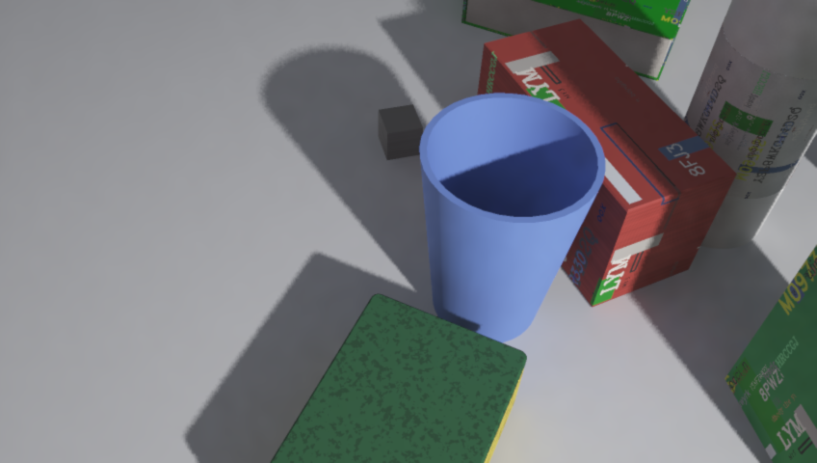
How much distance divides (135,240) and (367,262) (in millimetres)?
124

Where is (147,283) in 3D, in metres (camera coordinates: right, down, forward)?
(-0.132, 0.026, 0.392)

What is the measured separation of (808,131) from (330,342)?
9.64 inches

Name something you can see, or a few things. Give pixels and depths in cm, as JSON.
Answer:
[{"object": "box", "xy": [641, 150], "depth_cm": 36.1}]

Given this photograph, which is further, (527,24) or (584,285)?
(527,24)

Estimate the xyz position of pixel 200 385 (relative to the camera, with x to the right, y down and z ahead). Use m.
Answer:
(-0.095, 0.071, 0.355)

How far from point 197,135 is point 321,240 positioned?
0.369 feet

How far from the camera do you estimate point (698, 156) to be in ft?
1.180

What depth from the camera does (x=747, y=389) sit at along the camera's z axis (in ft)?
1.148

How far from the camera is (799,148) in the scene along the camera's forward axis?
14.46 inches

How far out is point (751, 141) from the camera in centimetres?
36.3

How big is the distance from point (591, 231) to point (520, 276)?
6.3 centimetres

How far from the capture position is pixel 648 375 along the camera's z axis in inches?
14.45

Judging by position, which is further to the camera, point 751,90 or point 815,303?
point 751,90

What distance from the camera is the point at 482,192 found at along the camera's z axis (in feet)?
1.225

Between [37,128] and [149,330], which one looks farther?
[37,128]

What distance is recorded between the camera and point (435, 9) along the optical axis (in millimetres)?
558

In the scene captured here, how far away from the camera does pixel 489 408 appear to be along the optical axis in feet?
1.016
